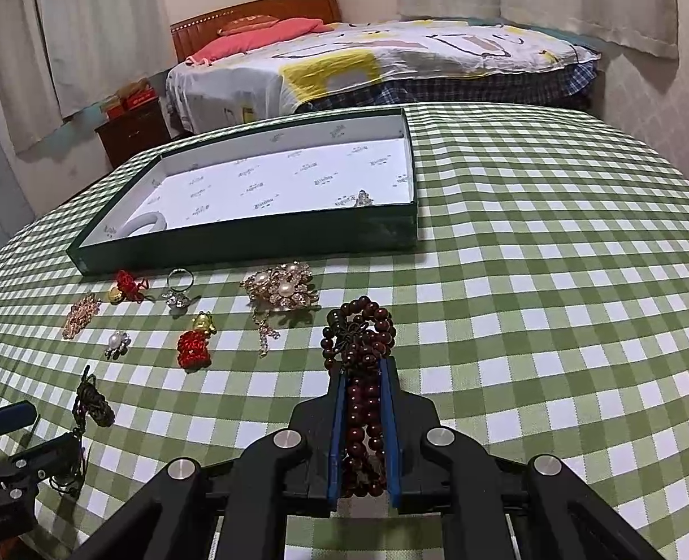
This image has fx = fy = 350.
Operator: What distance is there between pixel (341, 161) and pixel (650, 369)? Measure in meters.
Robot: 0.325 m
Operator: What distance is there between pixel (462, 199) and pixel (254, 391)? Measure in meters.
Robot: 0.212 m
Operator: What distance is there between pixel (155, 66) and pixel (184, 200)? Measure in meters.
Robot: 2.357 m
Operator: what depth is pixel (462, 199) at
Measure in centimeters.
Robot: 26.6 cm
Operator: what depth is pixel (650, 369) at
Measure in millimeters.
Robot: 127 mm
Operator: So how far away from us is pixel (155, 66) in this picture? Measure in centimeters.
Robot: 183.6 cm
